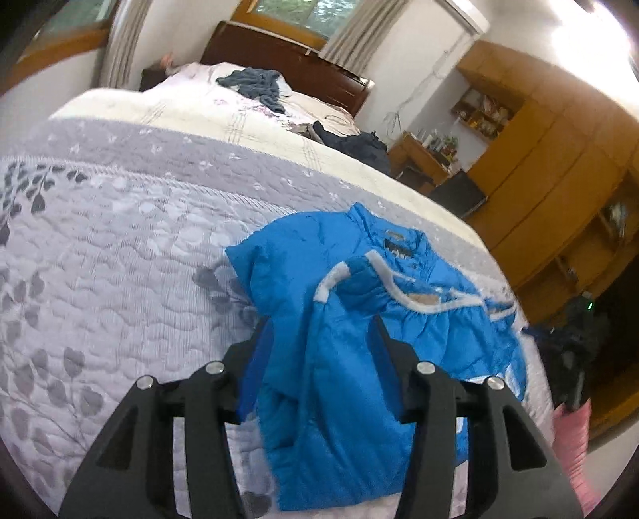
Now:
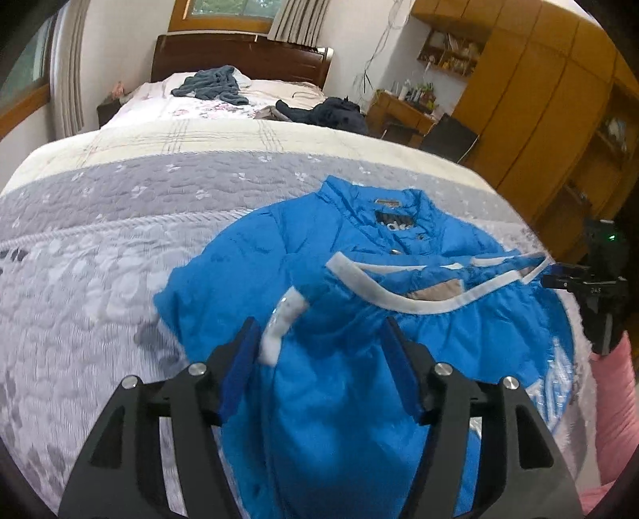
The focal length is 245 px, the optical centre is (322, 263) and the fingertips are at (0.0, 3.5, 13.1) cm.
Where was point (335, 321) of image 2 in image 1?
[361, 289]
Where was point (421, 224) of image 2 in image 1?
[417, 258]
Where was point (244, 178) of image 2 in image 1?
[291, 184]
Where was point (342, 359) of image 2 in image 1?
[358, 316]
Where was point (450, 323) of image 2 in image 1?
[427, 320]
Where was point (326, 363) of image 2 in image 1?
[351, 314]
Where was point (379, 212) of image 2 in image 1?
[387, 240]
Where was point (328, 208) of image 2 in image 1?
[353, 226]
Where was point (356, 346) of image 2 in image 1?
[366, 312]
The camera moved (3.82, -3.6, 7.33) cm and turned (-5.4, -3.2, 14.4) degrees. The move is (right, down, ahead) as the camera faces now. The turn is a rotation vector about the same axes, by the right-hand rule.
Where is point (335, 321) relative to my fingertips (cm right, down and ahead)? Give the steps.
Match in image 1: (361, 289)
Lens distortion: small
Corrected for the turn = (361, 289) rotated by (5.4, 3.2, -14.4) degrees = (377, 254)
Shift in y = 254 - 321 = -67 px
Pixels from centre = 254 - 263 = -9 px
Depth = (focal length * move down - pixels from centre * move ahead) / shift = (245 * (-3.6) - (-9) * 7.33) / (-67) = (-882 - (-65.97)) / (-67) = -816.03 / (-67) = 12.2 cm
Right of the camera = (x - centre x) * depth / focal length = (335 - 322) * 12.2 / 245 = 0.6 cm
Down from the camera = (y - centre y) * depth / focal length = (321 - 263) * 12.2 / 245 = 2.9 cm
From the fingertips = (right, down, depth) - fingertips = (0.6, 2.9, 12.2) - (0.0, 3.5, 13.1) = (0.6, -0.6, -0.9) cm
Between the fingers? yes
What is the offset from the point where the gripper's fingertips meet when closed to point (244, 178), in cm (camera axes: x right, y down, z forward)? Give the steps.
Match in image 1: (291, 184)
Lens distortion: too large to triangulate
Estimated depth ≈ 29.5 cm
Right of the camera ≈ -10.2 cm
Down from the camera ≈ -11.2 cm
From the fingertips = (right, down, depth) - fingertips = (-10.2, -11.2, 29.5) - (0.0, 3.5, 13.1) = (-10.2, -14.7, 16.4) cm
Between the fingers? no
